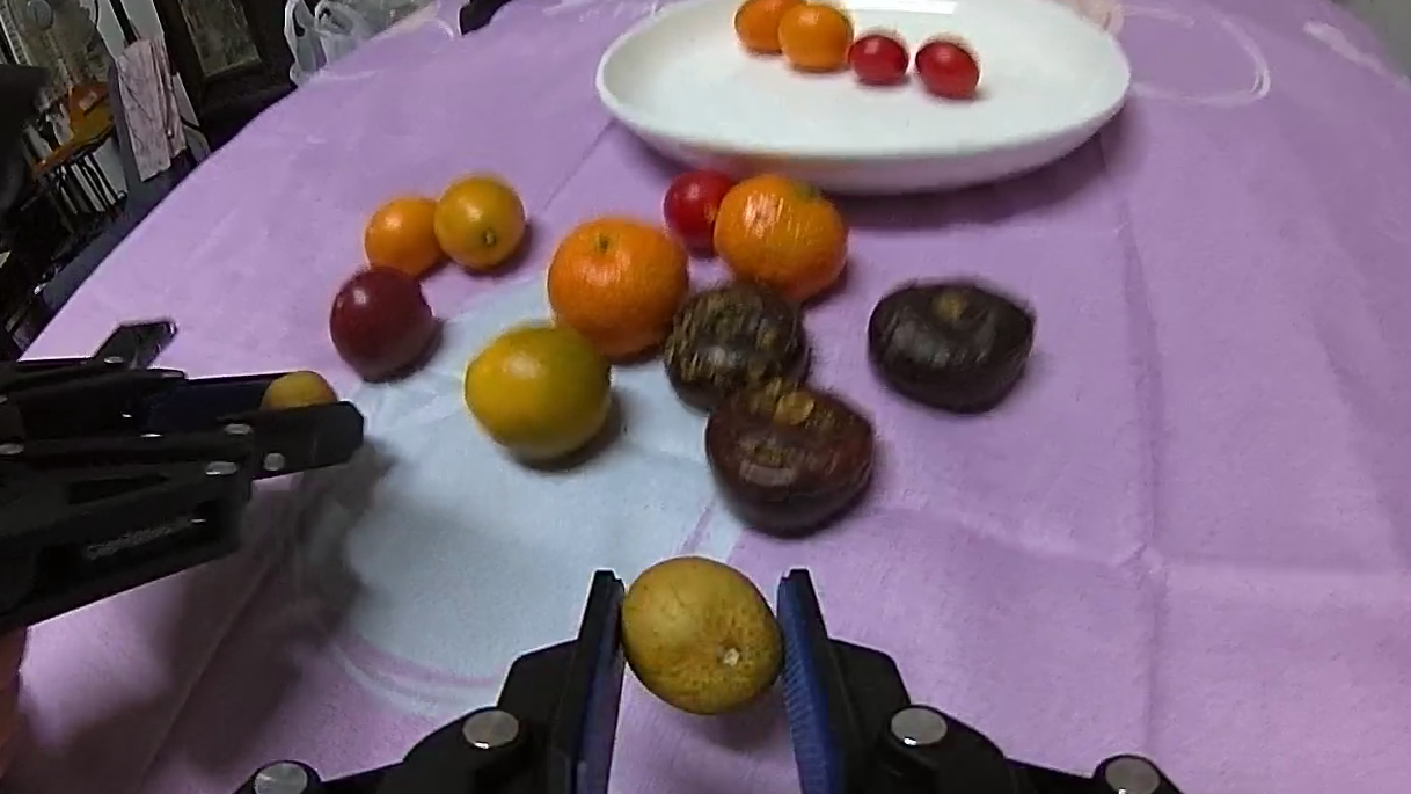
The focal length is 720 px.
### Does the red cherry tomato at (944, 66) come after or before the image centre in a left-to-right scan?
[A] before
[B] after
B

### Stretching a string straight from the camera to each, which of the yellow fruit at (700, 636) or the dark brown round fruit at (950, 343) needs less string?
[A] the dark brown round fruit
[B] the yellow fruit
B

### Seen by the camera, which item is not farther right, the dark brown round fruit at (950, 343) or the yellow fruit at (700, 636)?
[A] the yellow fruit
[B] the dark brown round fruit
A

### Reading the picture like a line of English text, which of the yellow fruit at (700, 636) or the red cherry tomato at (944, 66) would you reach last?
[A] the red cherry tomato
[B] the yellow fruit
A

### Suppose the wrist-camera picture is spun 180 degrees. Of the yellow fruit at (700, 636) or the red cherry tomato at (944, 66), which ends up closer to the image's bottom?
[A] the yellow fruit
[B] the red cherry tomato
B

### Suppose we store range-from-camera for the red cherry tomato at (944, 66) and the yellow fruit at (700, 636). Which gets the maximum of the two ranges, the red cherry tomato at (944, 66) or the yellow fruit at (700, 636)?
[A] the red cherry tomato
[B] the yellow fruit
A

